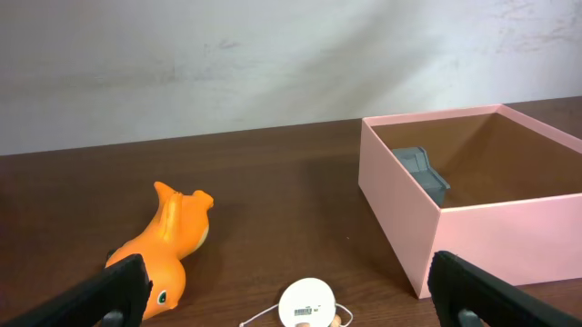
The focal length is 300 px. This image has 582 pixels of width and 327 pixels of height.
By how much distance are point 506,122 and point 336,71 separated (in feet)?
1.009

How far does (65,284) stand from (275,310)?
0.739 feet

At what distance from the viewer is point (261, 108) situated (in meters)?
0.604

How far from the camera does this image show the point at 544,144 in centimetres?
33.9

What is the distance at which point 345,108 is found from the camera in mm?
623

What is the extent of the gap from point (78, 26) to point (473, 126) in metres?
0.644

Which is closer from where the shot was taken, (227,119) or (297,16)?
(297,16)

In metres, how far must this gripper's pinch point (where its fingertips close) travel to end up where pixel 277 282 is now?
0.213

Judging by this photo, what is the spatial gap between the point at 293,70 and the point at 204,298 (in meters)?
0.435

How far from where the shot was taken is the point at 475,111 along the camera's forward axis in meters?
0.381

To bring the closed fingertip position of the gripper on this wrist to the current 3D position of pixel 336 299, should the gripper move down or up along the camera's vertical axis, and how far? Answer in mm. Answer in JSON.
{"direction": "down", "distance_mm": 92}

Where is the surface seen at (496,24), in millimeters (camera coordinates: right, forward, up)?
(399, 572, 273)

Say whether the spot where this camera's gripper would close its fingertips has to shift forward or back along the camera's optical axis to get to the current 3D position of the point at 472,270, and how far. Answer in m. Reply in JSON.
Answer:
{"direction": "back", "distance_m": 0.018}

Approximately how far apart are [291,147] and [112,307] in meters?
0.471

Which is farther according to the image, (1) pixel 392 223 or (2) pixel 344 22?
(2) pixel 344 22

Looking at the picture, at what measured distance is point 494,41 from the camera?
23.08 inches

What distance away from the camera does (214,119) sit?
1.981ft

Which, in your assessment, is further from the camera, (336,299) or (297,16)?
(297,16)

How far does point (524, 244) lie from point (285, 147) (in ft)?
1.229

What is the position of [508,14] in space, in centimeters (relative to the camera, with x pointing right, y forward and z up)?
(41.9, 56.5, 28.9)

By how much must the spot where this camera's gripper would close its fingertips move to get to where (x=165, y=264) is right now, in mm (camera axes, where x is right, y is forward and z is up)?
(-110, 162, -54)

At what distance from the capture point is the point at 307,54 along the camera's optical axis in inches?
22.12

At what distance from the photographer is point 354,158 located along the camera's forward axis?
494 mm

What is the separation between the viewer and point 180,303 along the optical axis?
0.911ft

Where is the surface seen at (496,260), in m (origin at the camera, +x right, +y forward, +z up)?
(0.178, 0.255, -0.084)

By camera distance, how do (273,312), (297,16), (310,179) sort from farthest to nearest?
(297,16) > (310,179) > (273,312)

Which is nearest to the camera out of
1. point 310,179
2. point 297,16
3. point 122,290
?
point 122,290
